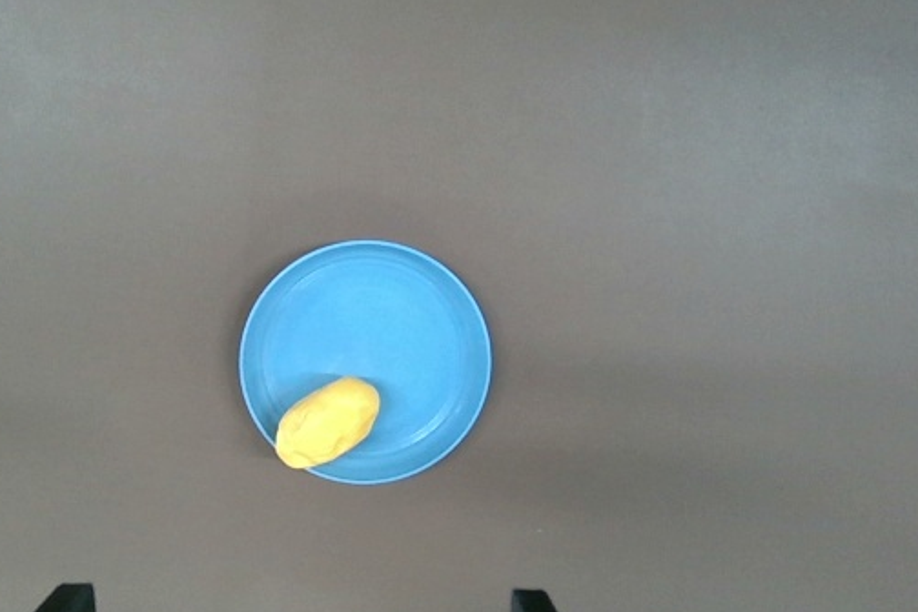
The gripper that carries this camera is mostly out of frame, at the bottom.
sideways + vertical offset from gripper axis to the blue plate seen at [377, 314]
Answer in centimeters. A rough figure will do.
The gripper should go 3 cm to the right and 4 cm up.
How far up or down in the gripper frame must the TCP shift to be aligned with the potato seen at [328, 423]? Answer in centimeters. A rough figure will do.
In the tool frame, the vertical correction needed to align with the potato seen at [328, 423] is 4 cm down.
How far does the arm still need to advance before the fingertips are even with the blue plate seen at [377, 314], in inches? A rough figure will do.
Looks like 16 in.
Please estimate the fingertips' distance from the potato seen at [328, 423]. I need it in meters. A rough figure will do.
About 0.37 m.
